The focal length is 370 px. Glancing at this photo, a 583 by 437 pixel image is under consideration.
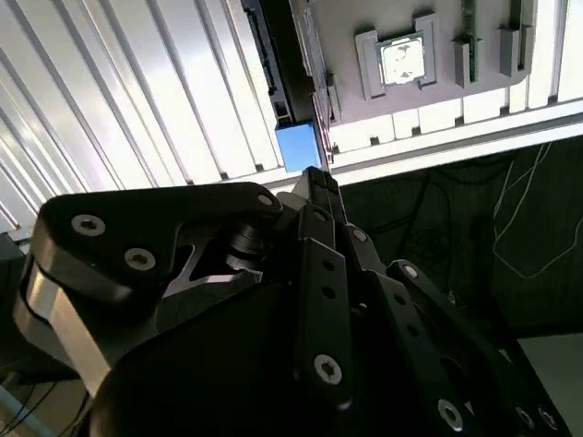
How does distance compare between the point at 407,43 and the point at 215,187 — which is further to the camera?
the point at 407,43

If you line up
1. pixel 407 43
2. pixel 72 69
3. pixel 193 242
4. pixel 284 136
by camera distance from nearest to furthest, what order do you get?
pixel 193 242, pixel 284 136, pixel 407 43, pixel 72 69

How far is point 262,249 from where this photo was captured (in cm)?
11.4

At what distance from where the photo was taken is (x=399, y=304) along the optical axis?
9.3cm

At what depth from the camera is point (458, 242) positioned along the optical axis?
141.1cm

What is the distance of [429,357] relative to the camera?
0.260 ft

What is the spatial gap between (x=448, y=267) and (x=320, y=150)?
1437 mm

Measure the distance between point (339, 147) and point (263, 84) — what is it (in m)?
0.10

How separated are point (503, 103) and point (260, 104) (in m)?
0.22

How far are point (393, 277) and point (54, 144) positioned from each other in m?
0.40

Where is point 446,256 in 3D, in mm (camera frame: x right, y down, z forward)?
(614, 152, 1446)

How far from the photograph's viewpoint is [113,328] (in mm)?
70

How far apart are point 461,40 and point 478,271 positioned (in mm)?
1391

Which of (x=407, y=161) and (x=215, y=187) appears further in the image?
(x=407, y=161)

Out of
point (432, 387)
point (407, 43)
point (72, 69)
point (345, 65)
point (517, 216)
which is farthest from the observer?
point (517, 216)

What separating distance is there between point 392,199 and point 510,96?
1009 millimetres

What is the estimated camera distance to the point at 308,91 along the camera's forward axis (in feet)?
0.60

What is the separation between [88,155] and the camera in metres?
0.39

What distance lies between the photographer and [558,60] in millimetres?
308

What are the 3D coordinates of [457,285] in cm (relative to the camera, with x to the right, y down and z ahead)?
(69.1, 27.9, 151.6)

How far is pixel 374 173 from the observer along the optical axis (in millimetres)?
375

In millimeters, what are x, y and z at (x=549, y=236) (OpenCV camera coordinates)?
(989, 69, 1385)

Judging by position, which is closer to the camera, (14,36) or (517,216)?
(14,36)
